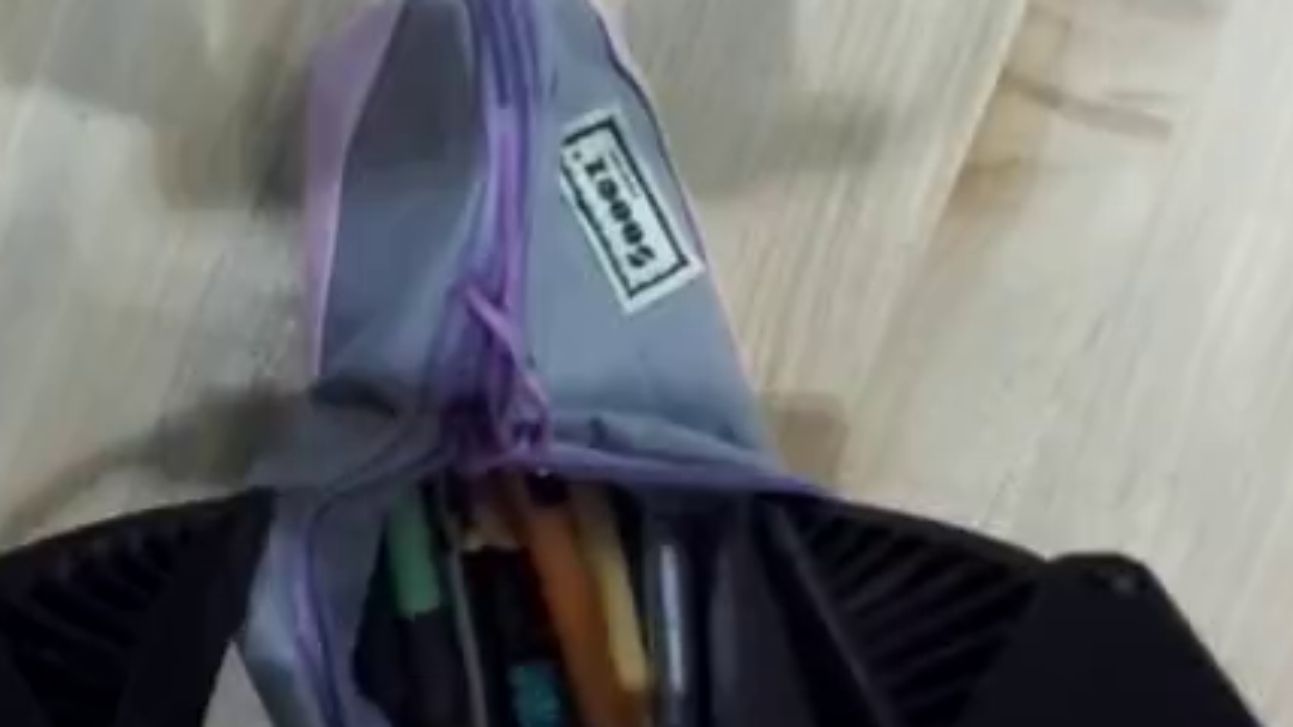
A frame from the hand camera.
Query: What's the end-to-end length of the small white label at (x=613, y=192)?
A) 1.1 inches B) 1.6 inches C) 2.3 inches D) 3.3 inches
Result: B
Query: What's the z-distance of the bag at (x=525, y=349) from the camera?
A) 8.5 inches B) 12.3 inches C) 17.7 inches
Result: A
